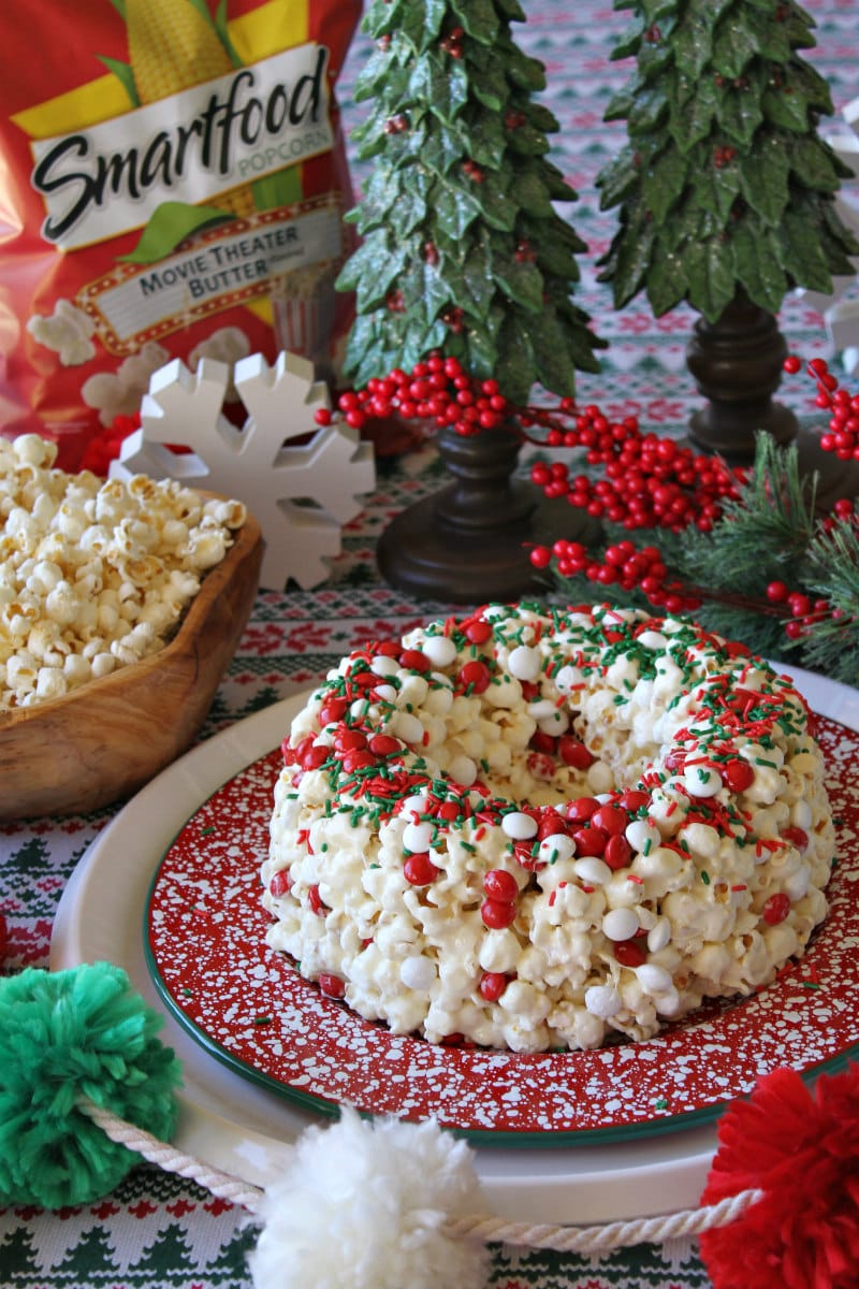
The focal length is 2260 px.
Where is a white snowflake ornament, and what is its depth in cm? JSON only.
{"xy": [258, 455], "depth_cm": 129.3}
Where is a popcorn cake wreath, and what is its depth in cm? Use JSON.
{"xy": [549, 829], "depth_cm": 93.9}
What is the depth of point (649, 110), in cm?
122.3
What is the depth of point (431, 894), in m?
0.932
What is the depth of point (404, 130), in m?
1.213
